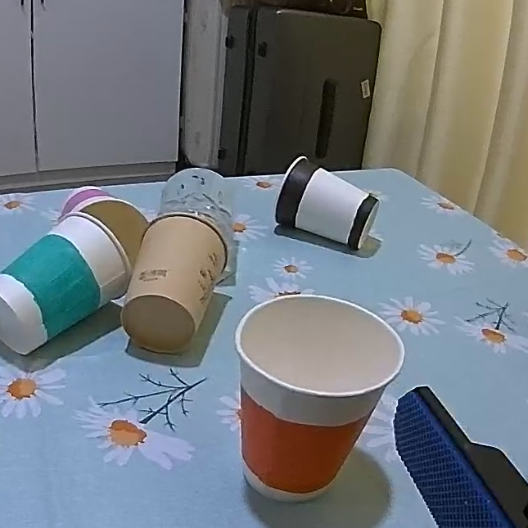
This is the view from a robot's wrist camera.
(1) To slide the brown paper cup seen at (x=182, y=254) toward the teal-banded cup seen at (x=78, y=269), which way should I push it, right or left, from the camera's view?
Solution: left
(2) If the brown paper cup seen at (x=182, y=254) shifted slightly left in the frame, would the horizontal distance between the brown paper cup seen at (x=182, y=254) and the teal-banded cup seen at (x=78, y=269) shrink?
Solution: yes
